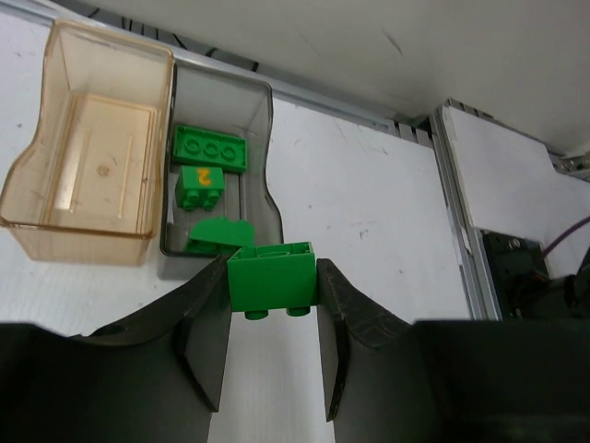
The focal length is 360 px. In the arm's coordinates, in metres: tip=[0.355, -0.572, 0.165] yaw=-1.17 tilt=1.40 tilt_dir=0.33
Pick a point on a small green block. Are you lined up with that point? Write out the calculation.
Small green block: pixel (271, 277)
Where the gripper would land if lowered straight down: (275, 265)
Gap right in the picture ≈ -0.007 m
Gap up in the picture ≈ -0.011 m
Picture right, in the arm's axes = (cos(yaw), sin(yaw)) = (cos(-1.17), sin(-1.17)) = (0.390, -0.921)
Picture up, in the arm's axes = (-sin(yaw), cos(yaw)) = (0.921, 0.390)
Move = gap right · picture right + gap up · picture up = -0.007 · (0.390, -0.921) + (-0.011) · (0.921, 0.390) = (-0.013, 0.002) m
Goal = tip + move = (0.355, -0.572) + (-0.013, 0.002) = (0.342, -0.570) m
Length of the move = √((-0.013)² + 0.002²) = 0.013 m
Lined up (within 0.02 m)? 0.013 < 0.02, so yes
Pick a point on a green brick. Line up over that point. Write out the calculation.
Green brick: pixel (199, 185)
Where the gripper would land if lowered straight down: (275, 265)
Gap right in the picture ≈ -0.023 m
Gap up in the picture ≈ 0.100 m
Picture right, in the arm's axes = (cos(yaw), sin(yaw)) = (cos(-1.17), sin(-1.17)) = (0.390, -0.921)
Picture up, in the arm's axes = (-sin(yaw), cos(yaw)) = (0.921, 0.390)
Move = gap right · picture right + gap up · picture up = -0.023 · (0.390, -0.921) + 0.100 · (0.921, 0.390) = (0.083, 0.060) m
Goal = tip + move = (0.355, -0.572) + (0.083, 0.060) = (0.438, -0.512) m
Length of the move = √(0.083² + 0.060²) = 0.102 m
Already lined up (within 0.02 m)? 0.102 ≥ 0.02, so no
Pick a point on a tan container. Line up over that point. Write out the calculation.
Tan container: pixel (80, 198)
Where the gripper would land if lowered straight down: (275, 265)
Gap right in the picture ≈ -0.103 m
Gap up in the picture ≈ 0.087 m
Picture right, in the arm's axes = (cos(yaw), sin(yaw)) = (cos(-1.17), sin(-1.17)) = (0.390, -0.921)
Picture up, in the arm's axes = (-sin(yaw), cos(yaw)) = (0.921, 0.390)
Move = gap right · picture right + gap up · picture up = -0.103 · (0.390, -0.921) + 0.087 · (0.921, 0.390) = (0.040, 0.129) m
Goal = tip + move = (0.355, -0.572) + (0.040, 0.129) = (0.395, -0.443) m
Length of the move = √(0.040² + 0.129²) = 0.135 m
Already lined up (within 0.02 m)? 0.135 ≥ 0.02, so no
